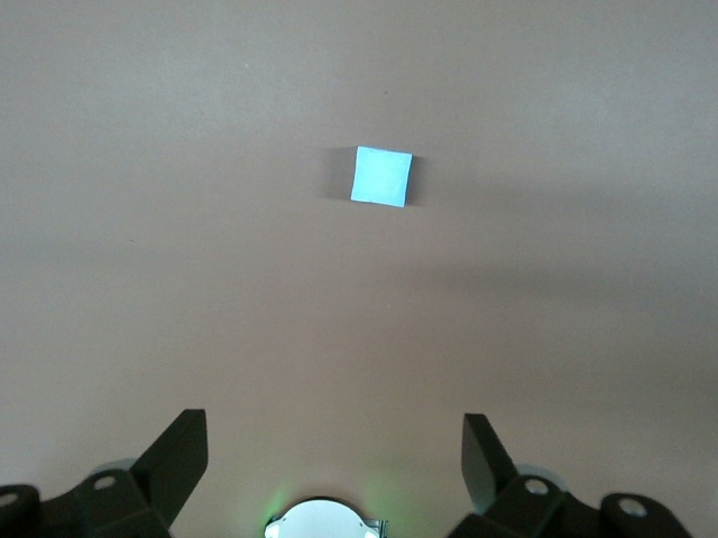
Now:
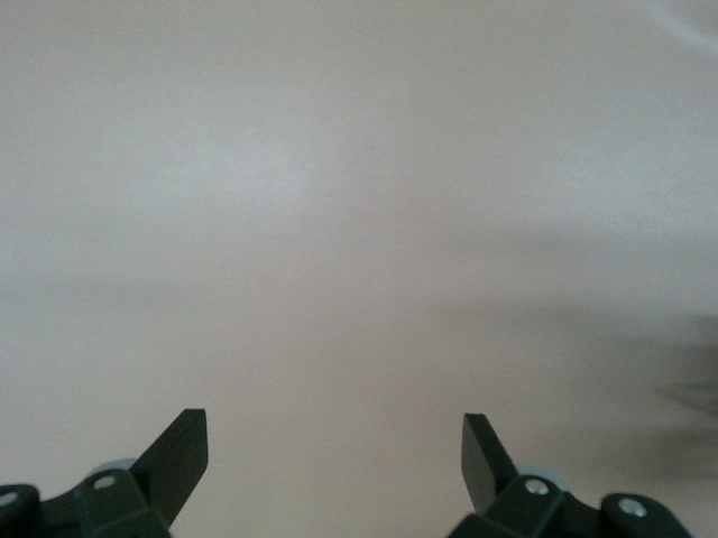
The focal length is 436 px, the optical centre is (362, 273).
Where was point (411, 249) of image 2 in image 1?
[451, 137]
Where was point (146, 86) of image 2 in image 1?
out of view
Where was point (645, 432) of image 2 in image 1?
[669, 328]
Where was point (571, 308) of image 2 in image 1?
[612, 204]
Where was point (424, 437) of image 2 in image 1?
[454, 336]
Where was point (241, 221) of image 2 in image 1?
[264, 103]
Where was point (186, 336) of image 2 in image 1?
[204, 234]
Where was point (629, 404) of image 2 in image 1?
[658, 301]
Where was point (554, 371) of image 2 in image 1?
[588, 269]
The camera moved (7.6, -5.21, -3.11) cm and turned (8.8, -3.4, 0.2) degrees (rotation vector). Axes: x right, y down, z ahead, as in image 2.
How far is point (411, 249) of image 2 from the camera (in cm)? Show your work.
Match in image 1: (451, 137)
Lens distortion: small
Without the rotation = (451, 137) rotated by (-8.8, 3.4, -0.2) degrees = (474, 206)
Disparity in x = 474 − 411 = 63 px
Pixels from centre = 474 − 362 = 112 px
Depth = (focal length × move right − pixels from centre × move ahead) / disparity = (436 × 7.6 − 112 × (-3.11)) / 63 = (3313.6 − (-348.32)) / 63 = 3661.92 / 63 = 58.1 cm
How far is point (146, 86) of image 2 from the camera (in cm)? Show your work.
Match in image 1: out of view, so can't triangulate
Estimated depth ≈ 56.7 cm
